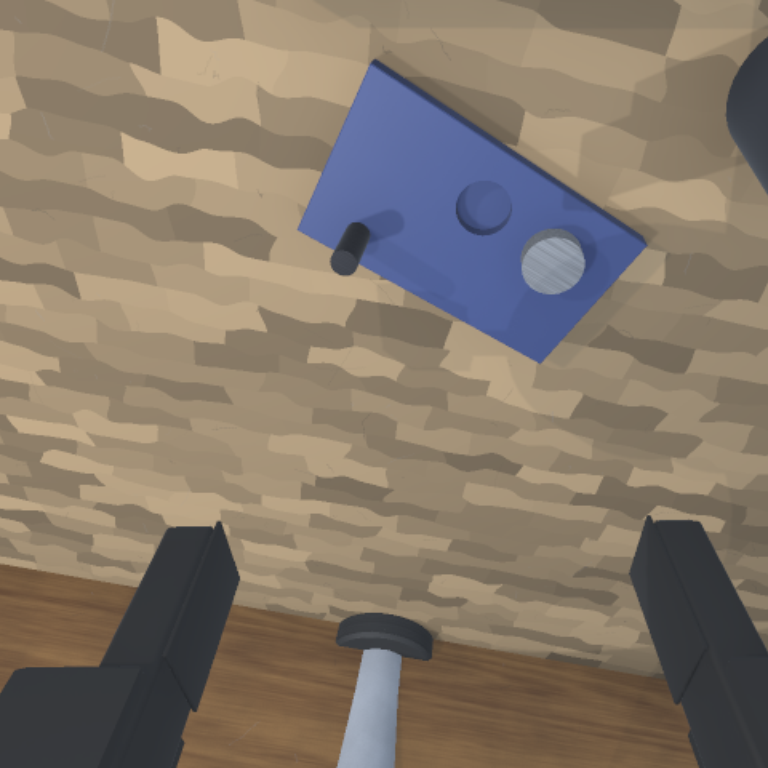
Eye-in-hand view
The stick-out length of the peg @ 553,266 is 1.0 cm.
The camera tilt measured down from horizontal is 50°.
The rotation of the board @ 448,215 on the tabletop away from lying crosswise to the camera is 27°.
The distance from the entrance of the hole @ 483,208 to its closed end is 0.7 cm.
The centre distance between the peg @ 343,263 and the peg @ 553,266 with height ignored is 8.8 cm.
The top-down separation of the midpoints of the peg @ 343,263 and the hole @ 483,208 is 5.8 cm.
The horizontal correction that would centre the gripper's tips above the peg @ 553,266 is 3.9 cm.
